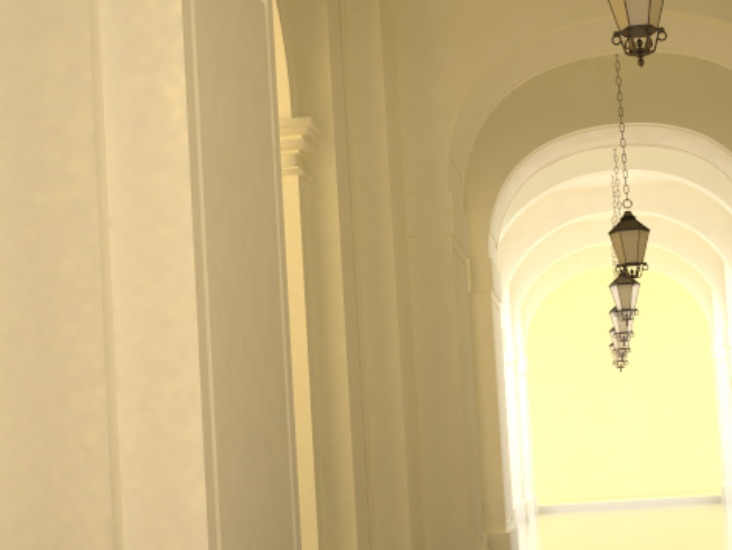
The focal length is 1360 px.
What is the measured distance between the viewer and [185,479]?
4716 mm

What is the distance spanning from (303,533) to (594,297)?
96.3 feet

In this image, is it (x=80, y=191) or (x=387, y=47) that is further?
(x=387, y=47)

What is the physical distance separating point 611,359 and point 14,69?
35356 millimetres

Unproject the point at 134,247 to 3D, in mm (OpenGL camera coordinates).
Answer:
(-804, 90, -4855)

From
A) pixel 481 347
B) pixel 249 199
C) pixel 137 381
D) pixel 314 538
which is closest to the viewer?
pixel 137 381

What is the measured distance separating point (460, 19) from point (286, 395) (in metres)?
8.25

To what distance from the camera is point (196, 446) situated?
472 centimetres

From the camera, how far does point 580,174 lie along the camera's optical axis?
75.3 feet

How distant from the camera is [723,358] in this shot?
109 ft

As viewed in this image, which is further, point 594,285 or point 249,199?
point 594,285

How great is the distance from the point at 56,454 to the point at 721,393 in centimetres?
3021

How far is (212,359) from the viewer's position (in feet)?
16.1

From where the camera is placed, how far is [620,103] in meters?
17.7

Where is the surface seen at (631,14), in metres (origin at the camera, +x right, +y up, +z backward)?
(1.86, 1.81, -9.54)

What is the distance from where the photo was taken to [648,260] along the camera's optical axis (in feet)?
111

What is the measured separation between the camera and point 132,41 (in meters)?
4.96

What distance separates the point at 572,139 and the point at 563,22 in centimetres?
487

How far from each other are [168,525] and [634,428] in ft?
116

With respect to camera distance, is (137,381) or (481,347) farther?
(481,347)

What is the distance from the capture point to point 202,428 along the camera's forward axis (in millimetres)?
4730

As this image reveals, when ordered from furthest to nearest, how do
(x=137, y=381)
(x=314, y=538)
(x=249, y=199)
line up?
1. (x=314, y=538)
2. (x=249, y=199)
3. (x=137, y=381)

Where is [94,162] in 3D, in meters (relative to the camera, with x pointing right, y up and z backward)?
(-0.93, 0.38, -4.82)
